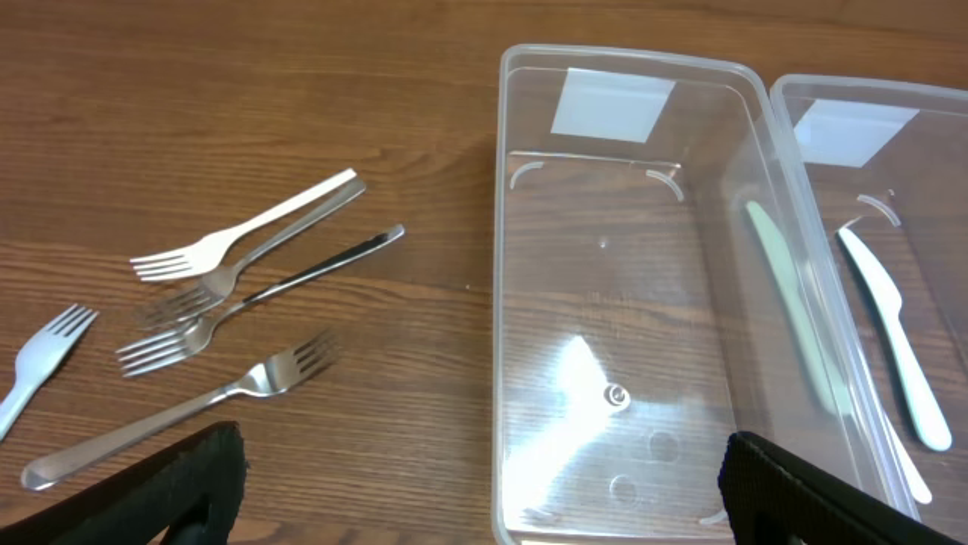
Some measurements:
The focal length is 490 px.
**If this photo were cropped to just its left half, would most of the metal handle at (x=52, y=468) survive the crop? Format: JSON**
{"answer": "yes"}

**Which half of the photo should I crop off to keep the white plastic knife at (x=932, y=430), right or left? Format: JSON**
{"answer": "left"}

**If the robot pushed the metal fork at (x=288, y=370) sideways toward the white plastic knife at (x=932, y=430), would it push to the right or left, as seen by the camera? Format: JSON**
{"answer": "right"}

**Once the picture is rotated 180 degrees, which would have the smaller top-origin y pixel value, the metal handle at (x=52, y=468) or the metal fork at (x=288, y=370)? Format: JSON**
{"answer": "the metal handle"}

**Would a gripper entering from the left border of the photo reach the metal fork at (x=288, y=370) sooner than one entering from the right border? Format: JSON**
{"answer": "yes"}

